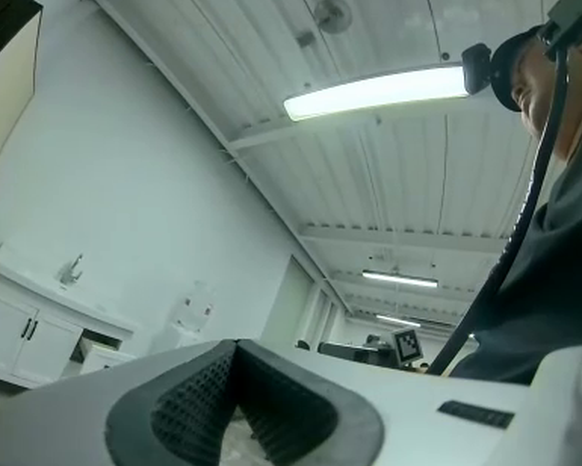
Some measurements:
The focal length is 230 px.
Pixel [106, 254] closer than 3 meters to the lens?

yes

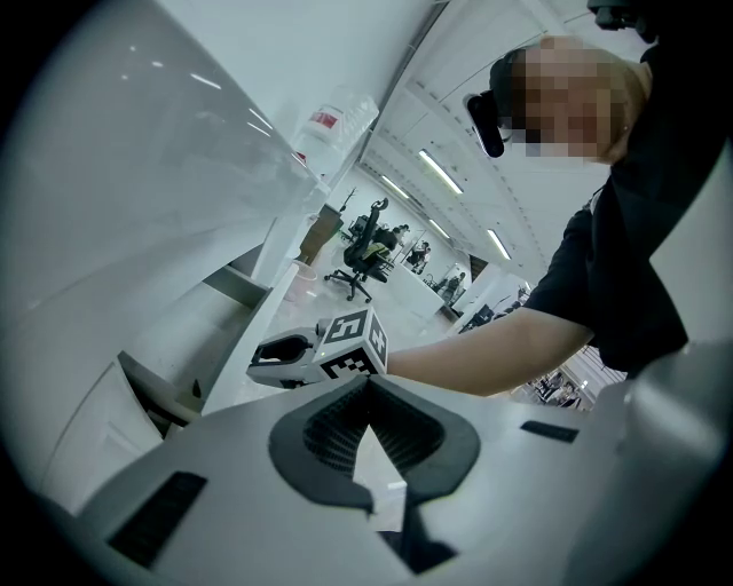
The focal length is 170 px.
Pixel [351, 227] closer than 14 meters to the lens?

yes

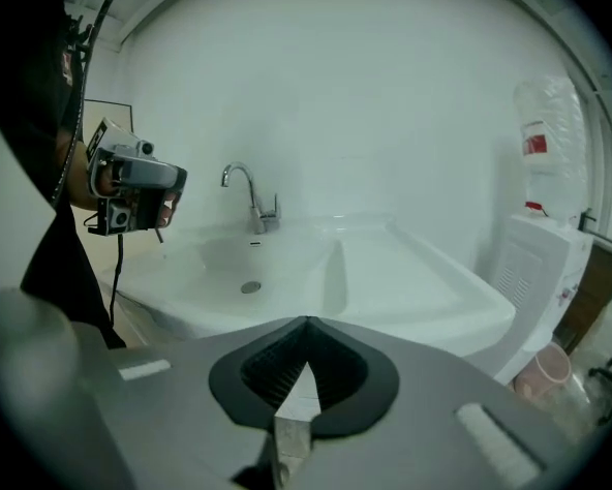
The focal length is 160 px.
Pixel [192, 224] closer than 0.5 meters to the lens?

no

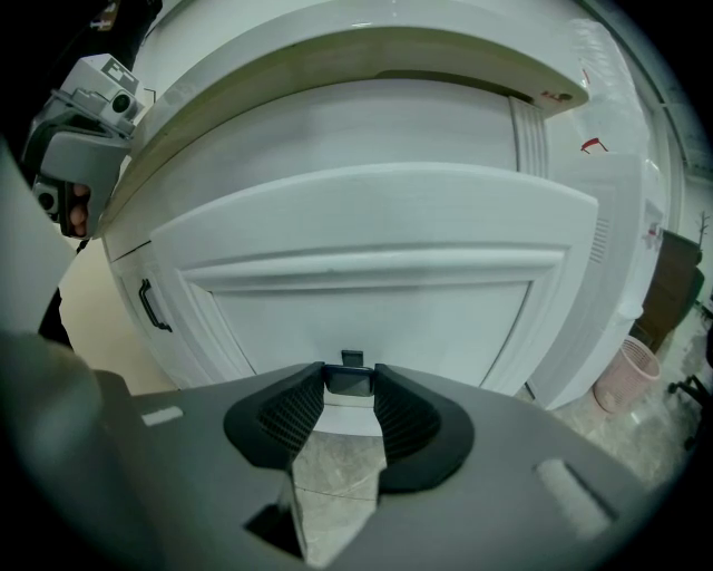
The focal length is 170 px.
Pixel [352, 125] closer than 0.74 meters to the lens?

yes

